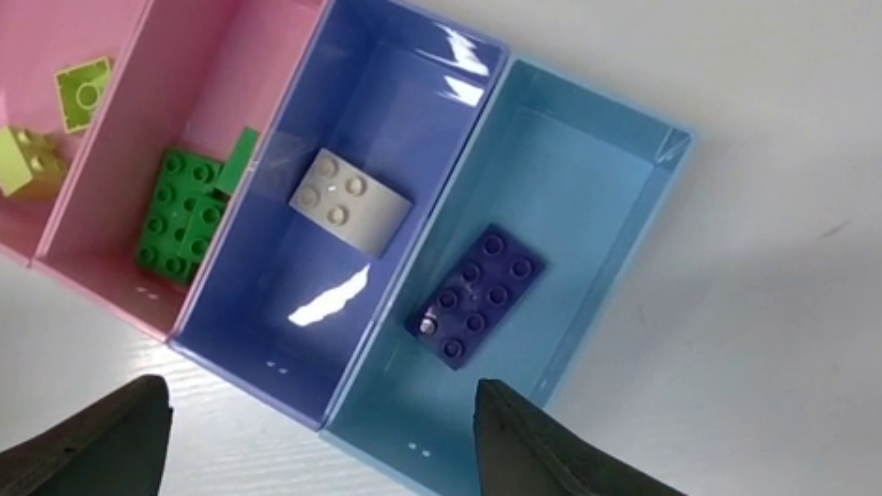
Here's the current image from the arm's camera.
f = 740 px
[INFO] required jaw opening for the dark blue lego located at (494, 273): 32 millimeters
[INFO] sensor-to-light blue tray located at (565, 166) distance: 338 millimeters
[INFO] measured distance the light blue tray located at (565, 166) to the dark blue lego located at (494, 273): 59 millimeters
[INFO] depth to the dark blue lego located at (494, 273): 339 millimeters
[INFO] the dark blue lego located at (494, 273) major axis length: 63 millimeters
